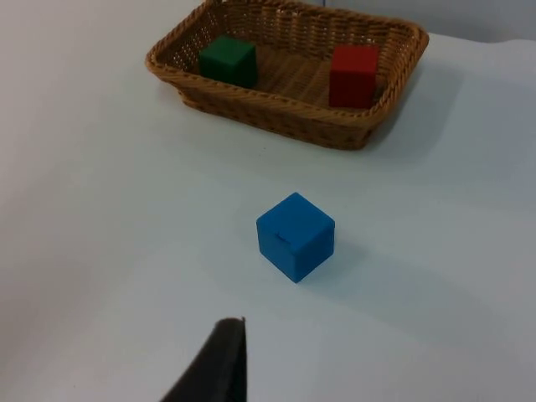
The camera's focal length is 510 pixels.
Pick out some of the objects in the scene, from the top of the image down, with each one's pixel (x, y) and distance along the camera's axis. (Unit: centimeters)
brown wicker basket: [296, 42], 66.7 cm
green cube: [227, 59], 58.5 cm
red cube: [353, 69], 55.5 cm
blue cube: [295, 235], 43.1 cm

